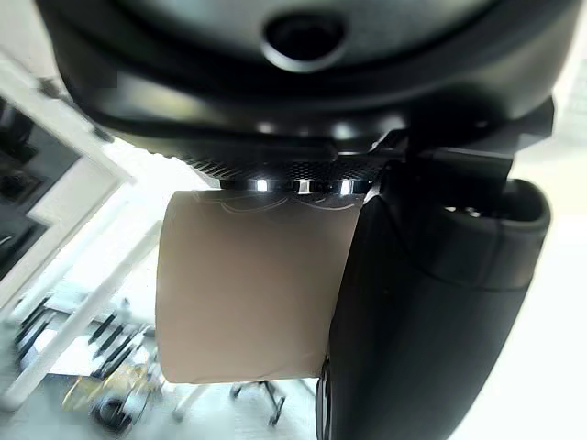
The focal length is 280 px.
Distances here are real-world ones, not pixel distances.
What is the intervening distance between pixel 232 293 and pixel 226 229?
2.0 centimetres

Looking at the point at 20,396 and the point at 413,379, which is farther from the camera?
the point at 20,396

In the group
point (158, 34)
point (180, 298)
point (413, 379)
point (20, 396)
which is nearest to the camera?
point (158, 34)

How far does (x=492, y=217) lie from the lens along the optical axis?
0.177 ft

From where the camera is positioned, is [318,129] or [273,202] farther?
[273,202]

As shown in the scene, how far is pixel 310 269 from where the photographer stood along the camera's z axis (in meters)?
0.087

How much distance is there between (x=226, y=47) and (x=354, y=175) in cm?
4.6

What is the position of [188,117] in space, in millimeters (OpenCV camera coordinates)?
(-22, -21, 52)

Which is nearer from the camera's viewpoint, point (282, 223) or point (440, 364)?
point (440, 364)

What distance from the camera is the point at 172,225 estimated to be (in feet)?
0.295

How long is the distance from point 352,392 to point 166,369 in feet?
0.184

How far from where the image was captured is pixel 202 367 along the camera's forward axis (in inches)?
3.35

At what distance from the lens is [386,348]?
63 millimetres

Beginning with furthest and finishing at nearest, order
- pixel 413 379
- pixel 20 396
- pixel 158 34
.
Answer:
pixel 20 396 > pixel 413 379 > pixel 158 34

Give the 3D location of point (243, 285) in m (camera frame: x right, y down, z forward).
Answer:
(-0.019, 0.017, 0.086)

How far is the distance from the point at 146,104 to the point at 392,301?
61 millimetres

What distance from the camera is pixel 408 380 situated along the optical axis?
6.4 cm

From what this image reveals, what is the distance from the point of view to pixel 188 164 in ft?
0.239

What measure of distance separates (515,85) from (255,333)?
0.084 metres

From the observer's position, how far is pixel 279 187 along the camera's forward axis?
9.9 centimetres

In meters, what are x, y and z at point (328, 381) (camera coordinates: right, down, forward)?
(0.007, 0.044, 0.083)

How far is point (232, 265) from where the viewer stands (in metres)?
0.087

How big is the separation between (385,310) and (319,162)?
0.121 ft
